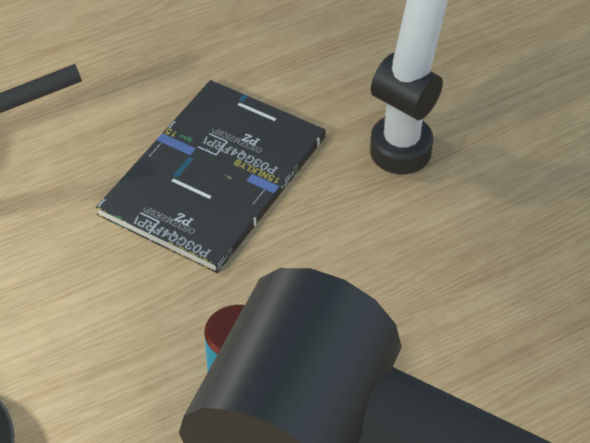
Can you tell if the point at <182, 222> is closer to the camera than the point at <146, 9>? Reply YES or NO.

YES.

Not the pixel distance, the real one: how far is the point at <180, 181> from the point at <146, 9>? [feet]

1.1

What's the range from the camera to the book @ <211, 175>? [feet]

5.3

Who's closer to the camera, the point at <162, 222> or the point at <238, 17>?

point at <162, 222>

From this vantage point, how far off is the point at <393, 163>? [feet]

5.4

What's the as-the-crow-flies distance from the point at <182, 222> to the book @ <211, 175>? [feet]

0.3

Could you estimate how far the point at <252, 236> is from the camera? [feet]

5.2

